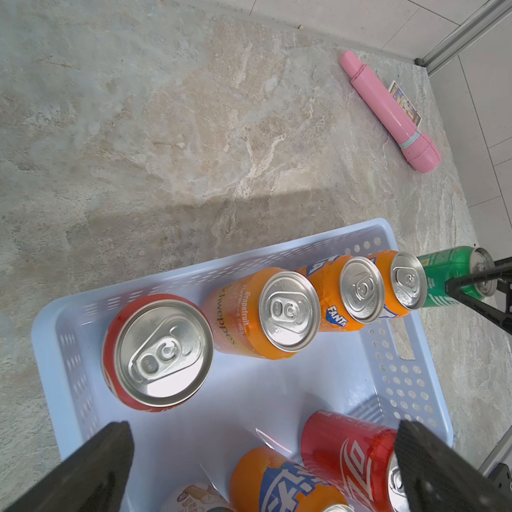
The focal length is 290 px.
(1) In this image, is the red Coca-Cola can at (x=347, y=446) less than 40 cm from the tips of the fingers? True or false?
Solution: True
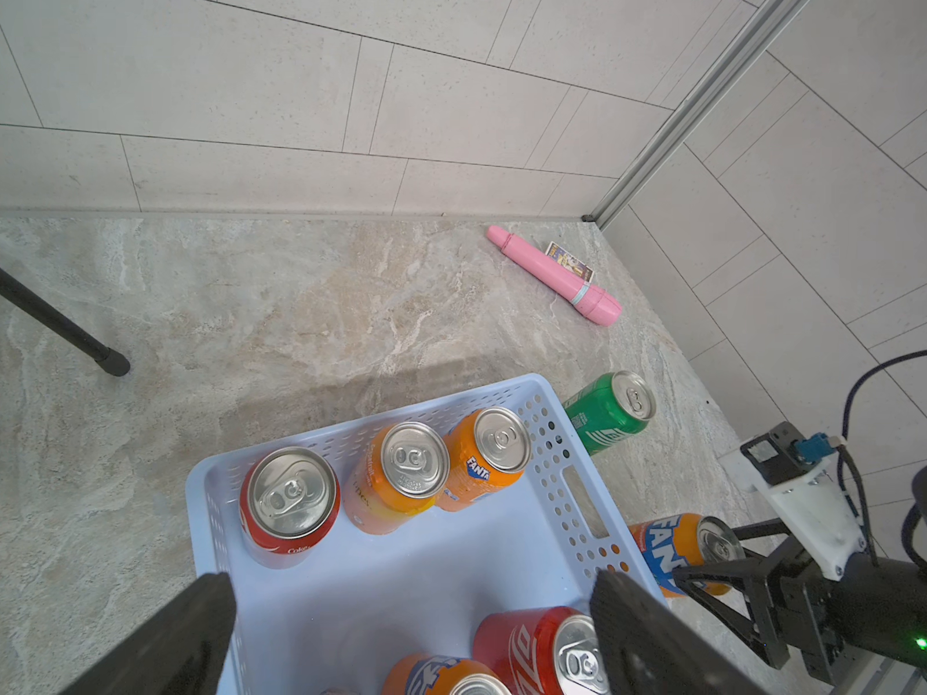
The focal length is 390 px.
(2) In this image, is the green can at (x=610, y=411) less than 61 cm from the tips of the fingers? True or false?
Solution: True
